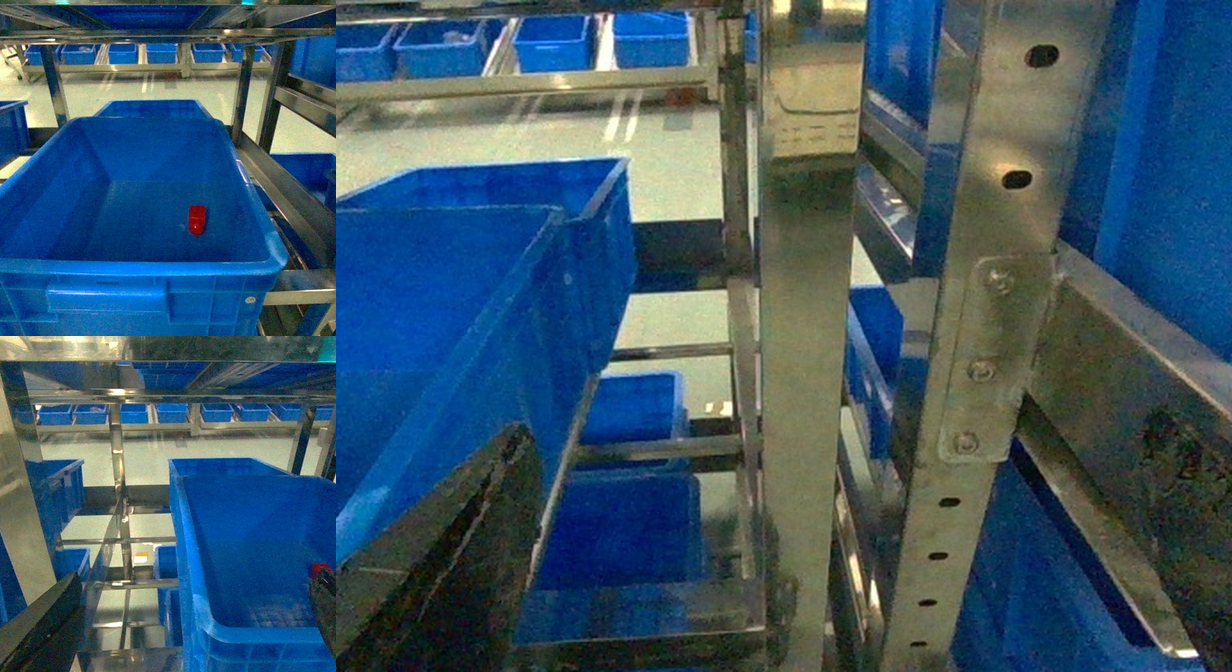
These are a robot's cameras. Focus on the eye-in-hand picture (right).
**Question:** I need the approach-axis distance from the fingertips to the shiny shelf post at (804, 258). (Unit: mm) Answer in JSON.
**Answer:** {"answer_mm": 183}

